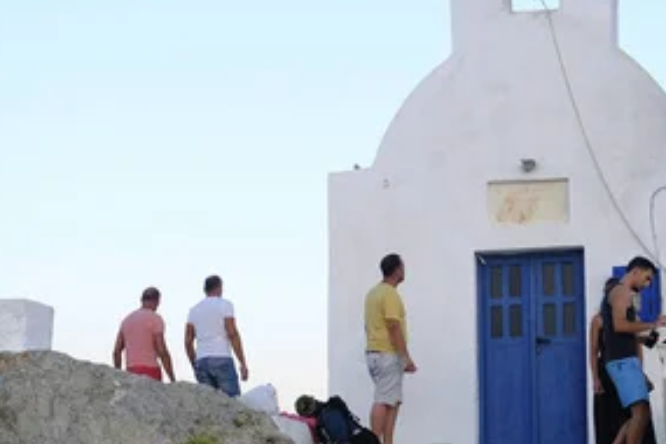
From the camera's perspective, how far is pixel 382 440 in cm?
1904

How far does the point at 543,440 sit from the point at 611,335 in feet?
12.3

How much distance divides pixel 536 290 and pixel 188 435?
19.5 ft

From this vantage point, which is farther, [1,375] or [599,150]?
[599,150]

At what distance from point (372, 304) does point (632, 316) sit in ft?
9.00

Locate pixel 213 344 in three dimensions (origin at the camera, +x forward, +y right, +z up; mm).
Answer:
(19465, -1082, -1113)

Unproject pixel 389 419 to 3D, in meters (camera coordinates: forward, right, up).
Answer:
(19.03, 0.50, -1.75)

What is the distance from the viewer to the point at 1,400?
1629cm

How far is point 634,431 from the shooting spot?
17.0m

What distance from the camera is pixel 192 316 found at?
19469 mm

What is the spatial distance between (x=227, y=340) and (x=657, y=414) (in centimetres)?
402

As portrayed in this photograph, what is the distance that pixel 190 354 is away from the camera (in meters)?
19.6

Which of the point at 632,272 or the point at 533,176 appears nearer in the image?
the point at 632,272

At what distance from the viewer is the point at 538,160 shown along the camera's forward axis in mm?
21534

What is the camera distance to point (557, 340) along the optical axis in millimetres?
21061

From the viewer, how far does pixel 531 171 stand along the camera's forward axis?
21505mm

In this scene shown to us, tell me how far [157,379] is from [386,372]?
2.20 metres

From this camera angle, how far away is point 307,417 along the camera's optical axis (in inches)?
744

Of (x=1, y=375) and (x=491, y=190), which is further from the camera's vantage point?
(x=491, y=190)

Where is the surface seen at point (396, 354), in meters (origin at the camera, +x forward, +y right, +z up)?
(19.04, 0.56, -1.17)

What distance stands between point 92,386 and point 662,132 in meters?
7.34
